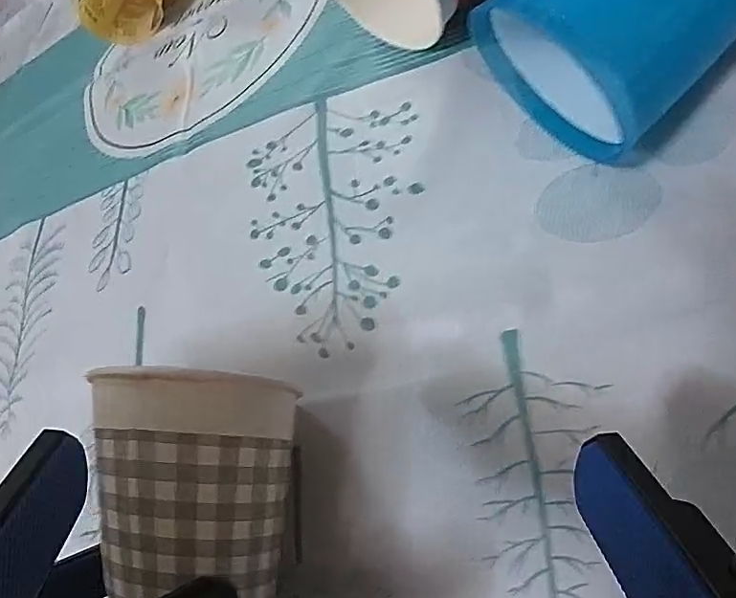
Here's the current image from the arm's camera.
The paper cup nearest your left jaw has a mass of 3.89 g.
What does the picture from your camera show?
Your gripper's two dark blue jaws are over a table covered with a plant-patterned cloth, with a checked paper cup by the left jaw and a blue container, a pale cup-like item and a yellow object near the top edge.

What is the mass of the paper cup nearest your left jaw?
The paper cup has a mass of 3.89 g.

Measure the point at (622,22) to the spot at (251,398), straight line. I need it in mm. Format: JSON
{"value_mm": 167}

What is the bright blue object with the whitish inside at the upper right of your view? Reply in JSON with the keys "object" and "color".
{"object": "cup-like container", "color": "blue"}

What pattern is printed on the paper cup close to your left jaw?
It has a brown and cream checked pattern.

